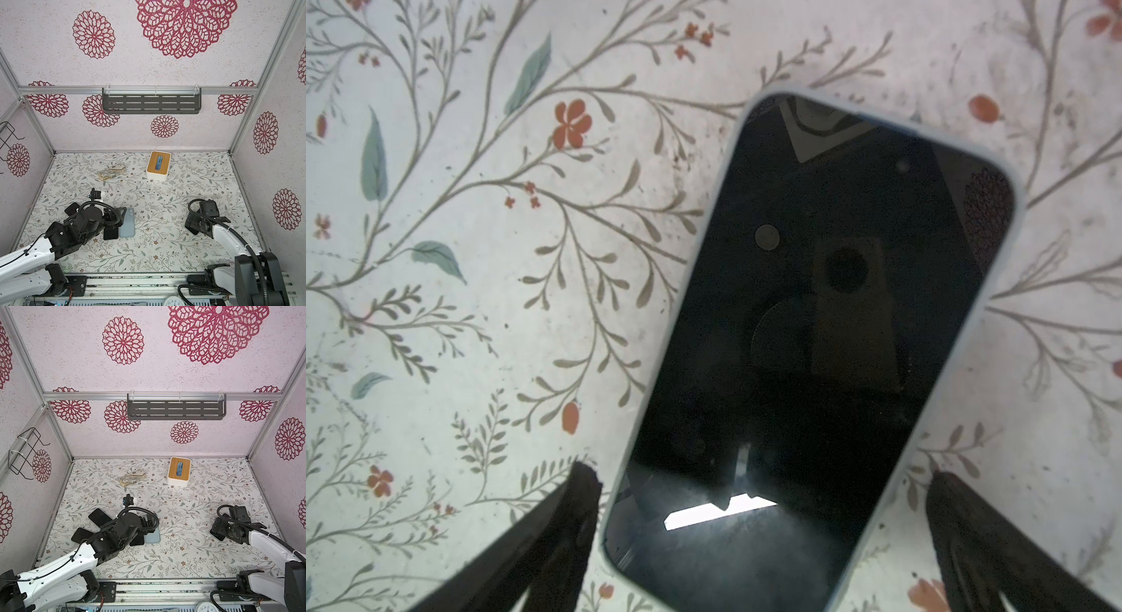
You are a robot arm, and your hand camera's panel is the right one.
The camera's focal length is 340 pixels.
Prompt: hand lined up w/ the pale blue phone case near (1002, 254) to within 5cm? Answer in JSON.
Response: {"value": false}

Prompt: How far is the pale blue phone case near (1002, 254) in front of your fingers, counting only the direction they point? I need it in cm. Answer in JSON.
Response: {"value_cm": 1.8}

